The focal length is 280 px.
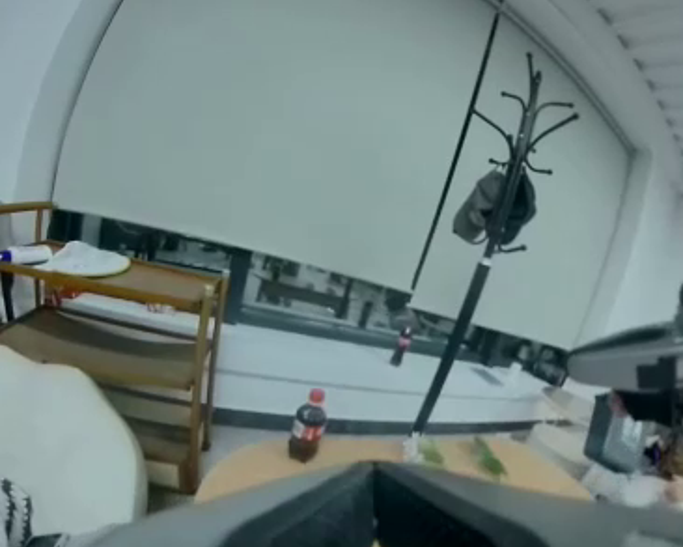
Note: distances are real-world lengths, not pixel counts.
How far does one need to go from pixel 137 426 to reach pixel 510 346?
8.010 feet

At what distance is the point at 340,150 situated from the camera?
1.15 metres

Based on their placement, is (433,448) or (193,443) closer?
(433,448)

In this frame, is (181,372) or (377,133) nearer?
(181,372)

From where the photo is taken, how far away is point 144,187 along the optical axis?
98.4 centimetres

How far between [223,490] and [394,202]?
1.19 meters

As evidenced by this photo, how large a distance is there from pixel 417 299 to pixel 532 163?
1.04 meters

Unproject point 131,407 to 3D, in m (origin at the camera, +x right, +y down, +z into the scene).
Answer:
(-0.764, 0.449, 0.815)

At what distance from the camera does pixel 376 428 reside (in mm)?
1231

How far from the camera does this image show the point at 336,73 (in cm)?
108.4

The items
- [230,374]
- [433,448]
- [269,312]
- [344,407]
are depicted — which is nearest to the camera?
[433,448]

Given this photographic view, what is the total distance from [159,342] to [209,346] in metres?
0.17

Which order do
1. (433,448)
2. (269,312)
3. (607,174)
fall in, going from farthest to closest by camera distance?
(607,174)
(269,312)
(433,448)

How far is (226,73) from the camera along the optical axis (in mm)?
983

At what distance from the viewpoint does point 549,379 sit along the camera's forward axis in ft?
5.47

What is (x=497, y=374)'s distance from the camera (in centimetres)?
158.2

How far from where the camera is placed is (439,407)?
1315 mm

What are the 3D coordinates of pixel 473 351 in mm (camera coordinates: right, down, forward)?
(888, 512, 1728)

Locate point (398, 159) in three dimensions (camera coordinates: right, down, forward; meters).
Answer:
(0.243, -0.507, 1.217)

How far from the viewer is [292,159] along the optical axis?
1110 millimetres

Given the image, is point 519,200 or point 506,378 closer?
point 519,200

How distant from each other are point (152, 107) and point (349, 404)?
1469 millimetres

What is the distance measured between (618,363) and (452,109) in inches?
55.92
